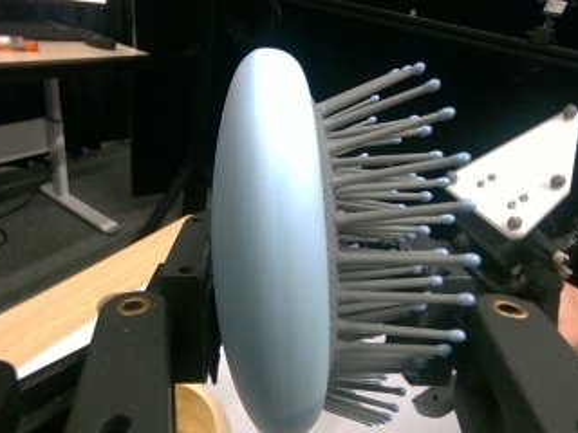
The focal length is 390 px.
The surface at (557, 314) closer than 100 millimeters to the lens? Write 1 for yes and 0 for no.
0
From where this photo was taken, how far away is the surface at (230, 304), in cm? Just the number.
6
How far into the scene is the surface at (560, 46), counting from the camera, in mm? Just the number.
1039
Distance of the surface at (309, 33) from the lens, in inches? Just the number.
51
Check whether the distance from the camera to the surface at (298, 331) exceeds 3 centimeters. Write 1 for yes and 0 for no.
1
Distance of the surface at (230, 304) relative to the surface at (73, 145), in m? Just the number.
2.31
